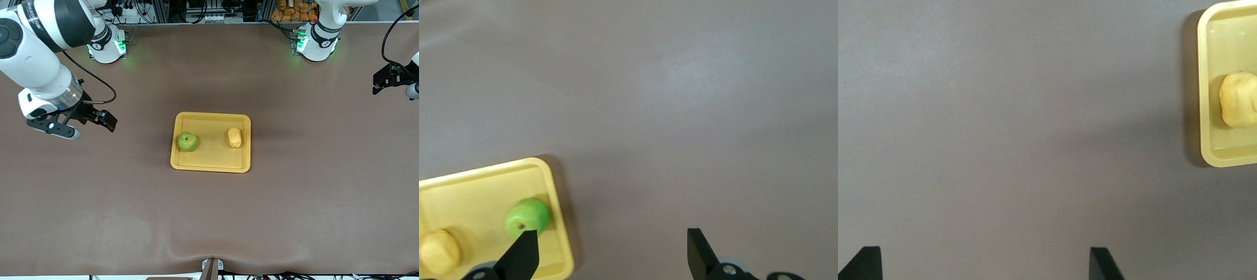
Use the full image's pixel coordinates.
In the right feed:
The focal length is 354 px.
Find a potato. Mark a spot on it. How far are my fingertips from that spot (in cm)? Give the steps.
Where the fingertips would meet: pixel (986, 270), depth ≈ 16.4 cm
Potato: pixel (1243, 98), depth ≈ 54.3 cm
Ahead = object depth − fingertip depth = 54.3 − 16.4 = 37.9 cm
Right of the fingertips ≈ 37.5 cm
Down from the fingertips ≈ -12.1 cm
Distance = √(ahead² + right² + down²) = √(37.9² + 37.5² + (-12.1)²) = 54.7 cm
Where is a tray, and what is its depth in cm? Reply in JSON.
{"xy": [1247, 156], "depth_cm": 59.0}
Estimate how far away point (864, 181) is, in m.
0.629
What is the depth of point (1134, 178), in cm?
61.4
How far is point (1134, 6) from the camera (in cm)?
55.8
